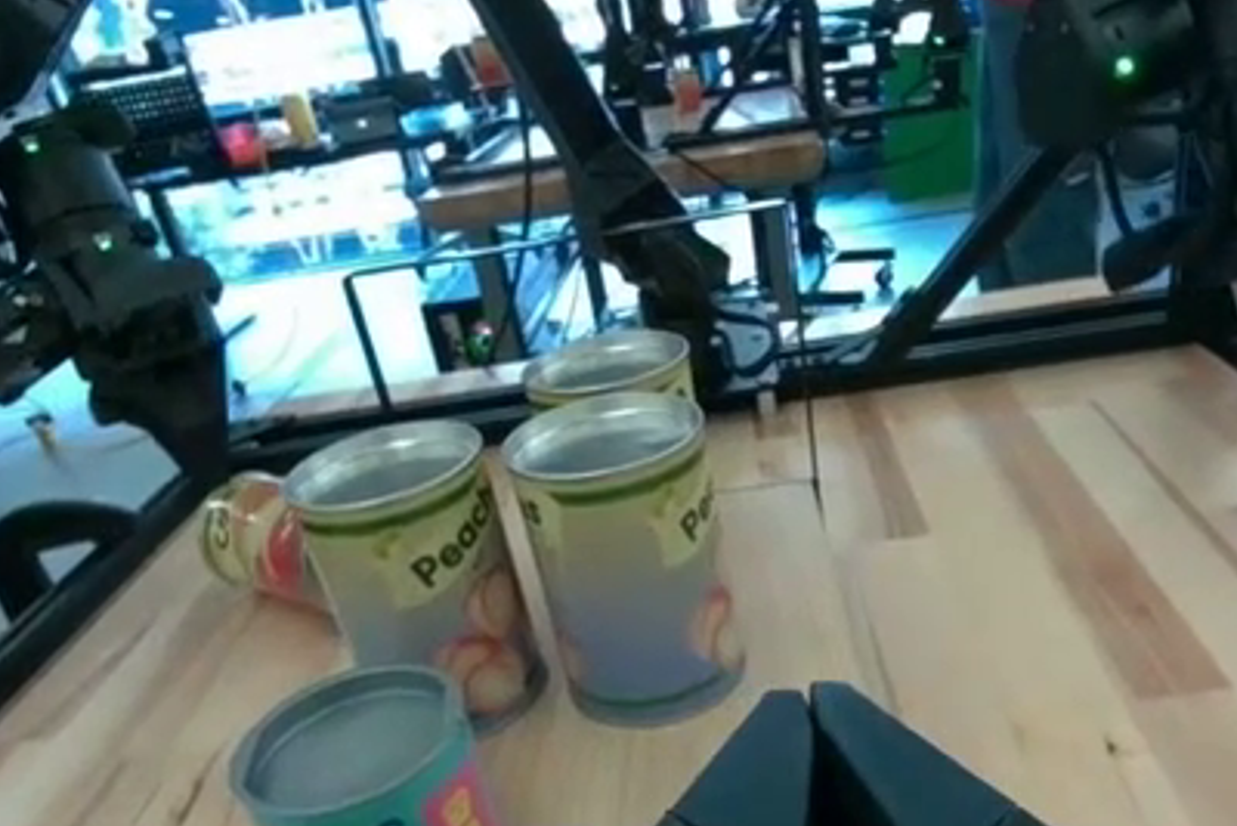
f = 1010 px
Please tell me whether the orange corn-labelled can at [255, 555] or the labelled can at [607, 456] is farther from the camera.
Farther: the orange corn-labelled can
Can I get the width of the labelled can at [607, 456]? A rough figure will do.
roughly 0.06 m
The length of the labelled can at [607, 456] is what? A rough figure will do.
0.11 m or so.
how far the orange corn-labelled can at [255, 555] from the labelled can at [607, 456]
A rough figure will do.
It comes to 0.31 m.
